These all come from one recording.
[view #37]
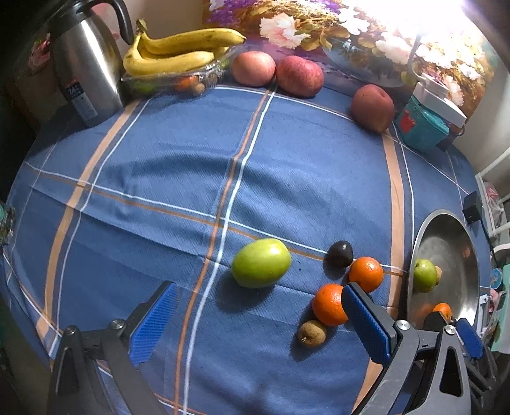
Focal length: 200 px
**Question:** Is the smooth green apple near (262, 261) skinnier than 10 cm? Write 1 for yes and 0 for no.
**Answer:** 1

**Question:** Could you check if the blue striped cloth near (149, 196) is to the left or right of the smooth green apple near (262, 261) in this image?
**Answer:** left

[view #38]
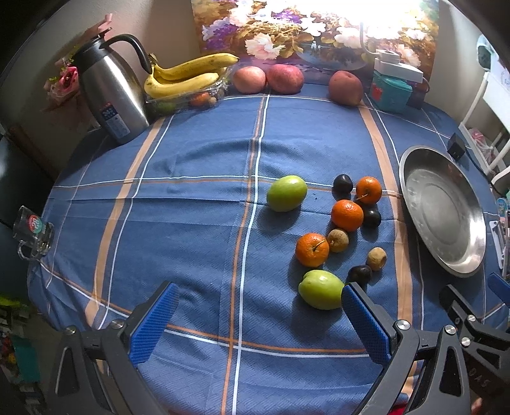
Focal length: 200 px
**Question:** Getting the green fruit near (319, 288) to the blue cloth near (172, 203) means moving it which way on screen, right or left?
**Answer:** left

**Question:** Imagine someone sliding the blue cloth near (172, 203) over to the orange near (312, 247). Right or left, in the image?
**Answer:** right

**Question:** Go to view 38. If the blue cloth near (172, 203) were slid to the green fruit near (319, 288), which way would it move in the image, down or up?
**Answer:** down

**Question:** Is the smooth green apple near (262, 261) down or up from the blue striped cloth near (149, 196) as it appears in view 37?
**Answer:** down

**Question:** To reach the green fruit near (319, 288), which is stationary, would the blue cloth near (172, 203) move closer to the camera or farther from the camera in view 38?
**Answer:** closer

